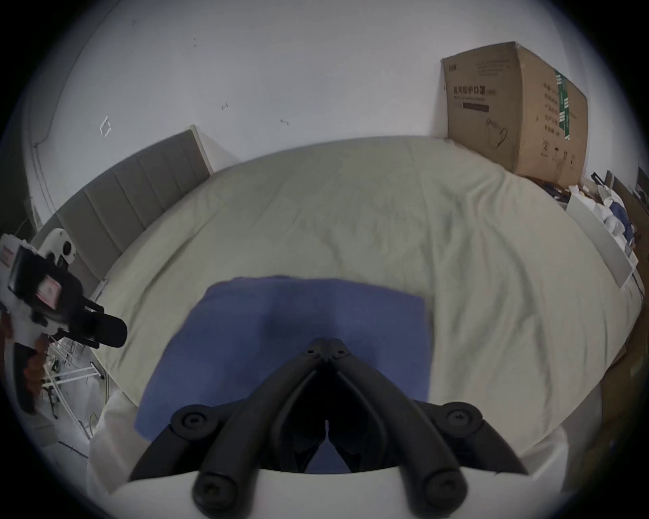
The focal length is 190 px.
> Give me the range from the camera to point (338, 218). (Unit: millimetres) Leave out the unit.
303
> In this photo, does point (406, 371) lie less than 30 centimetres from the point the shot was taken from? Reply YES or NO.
YES
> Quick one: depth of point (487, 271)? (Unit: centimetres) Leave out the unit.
17.1
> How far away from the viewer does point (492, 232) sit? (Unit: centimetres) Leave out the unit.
21.4
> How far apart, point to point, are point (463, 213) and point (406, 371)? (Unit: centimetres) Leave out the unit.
26.4
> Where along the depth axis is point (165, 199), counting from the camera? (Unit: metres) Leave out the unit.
0.728
